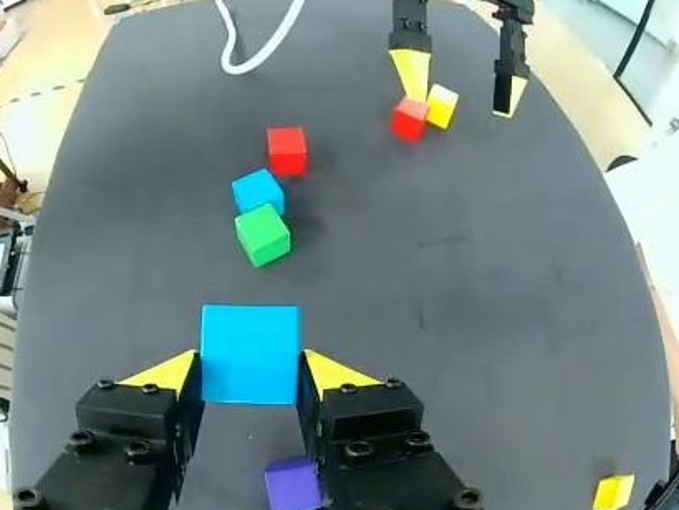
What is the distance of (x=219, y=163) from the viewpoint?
296 mm

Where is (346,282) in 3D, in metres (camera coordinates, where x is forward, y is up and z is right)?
(0.263, -0.020, 0.006)

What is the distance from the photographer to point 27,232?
2.160ft

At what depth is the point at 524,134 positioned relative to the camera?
1.226ft

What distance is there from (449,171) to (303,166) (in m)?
0.144

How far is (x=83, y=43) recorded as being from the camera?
1542mm

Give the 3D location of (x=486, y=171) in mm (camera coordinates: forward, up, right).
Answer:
(335, 82, 156)

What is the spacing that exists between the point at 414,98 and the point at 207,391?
0.217m

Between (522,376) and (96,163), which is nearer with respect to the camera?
(522,376)

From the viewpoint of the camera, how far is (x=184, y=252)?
0.254 m

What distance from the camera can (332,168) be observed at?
30.9 cm

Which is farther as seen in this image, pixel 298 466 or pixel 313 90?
pixel 313 90

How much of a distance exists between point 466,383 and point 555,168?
0.282 meters

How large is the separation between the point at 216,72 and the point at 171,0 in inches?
96.32

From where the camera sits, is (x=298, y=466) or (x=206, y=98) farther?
(x=206, y=98)

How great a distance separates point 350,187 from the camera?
30.2cm

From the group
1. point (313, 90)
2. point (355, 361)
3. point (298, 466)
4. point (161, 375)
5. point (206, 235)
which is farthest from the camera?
point (313, 90)

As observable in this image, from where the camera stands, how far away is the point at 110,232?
250 mm

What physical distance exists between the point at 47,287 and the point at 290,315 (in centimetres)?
25.3

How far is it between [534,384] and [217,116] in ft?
1.274

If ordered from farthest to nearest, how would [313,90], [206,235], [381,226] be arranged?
[313,90]
[381,226]
[206,235]

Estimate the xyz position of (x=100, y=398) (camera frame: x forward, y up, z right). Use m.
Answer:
(0.056, -0.032, -0.048)

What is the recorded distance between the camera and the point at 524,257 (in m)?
0.296
